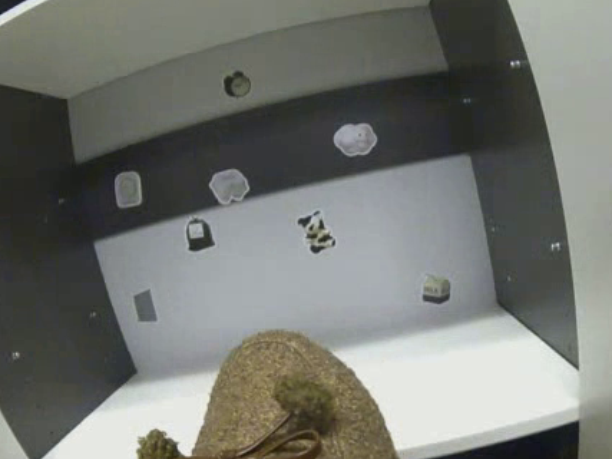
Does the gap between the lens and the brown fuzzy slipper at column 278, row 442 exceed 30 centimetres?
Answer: No.
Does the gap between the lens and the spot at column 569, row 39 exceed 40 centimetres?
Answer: No.
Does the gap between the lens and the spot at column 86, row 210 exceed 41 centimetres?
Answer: Yes.
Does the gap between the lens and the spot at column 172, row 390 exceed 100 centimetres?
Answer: No.
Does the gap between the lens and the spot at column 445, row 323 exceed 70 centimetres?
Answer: No.
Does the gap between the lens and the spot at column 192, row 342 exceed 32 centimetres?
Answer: Yes.
